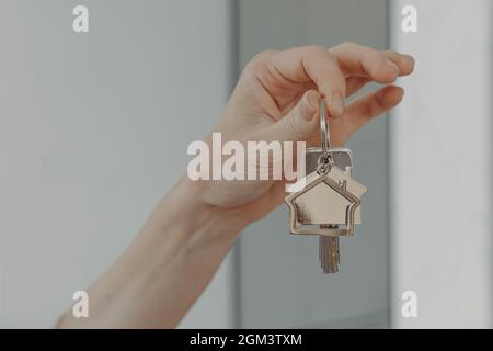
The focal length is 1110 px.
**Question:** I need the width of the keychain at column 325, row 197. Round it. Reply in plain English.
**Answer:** Somewhere near 4 cm.

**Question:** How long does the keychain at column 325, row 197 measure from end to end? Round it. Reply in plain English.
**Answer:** Looks like 10 cm.

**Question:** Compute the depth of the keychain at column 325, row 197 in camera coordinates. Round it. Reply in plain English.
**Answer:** About 63 cm.

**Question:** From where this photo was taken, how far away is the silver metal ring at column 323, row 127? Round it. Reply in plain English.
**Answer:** That's 62 cm.

